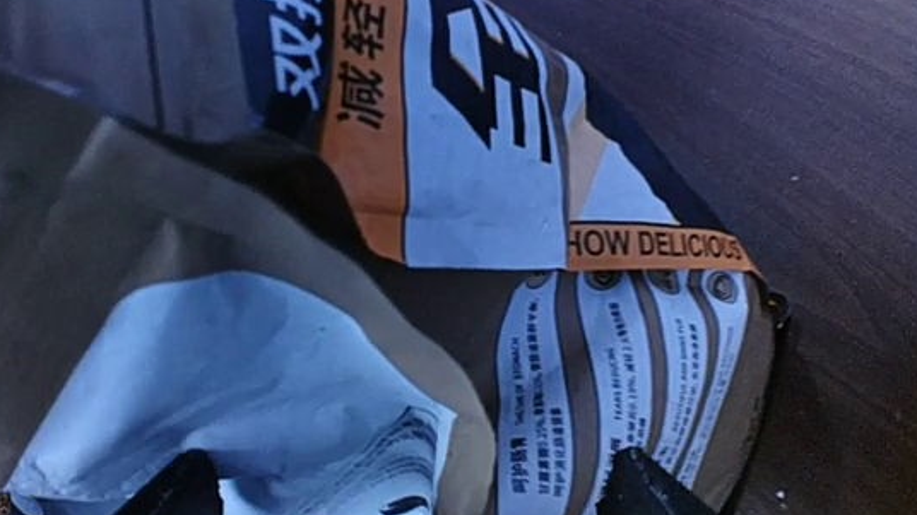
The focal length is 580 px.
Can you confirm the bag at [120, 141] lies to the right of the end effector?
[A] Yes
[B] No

[B] No

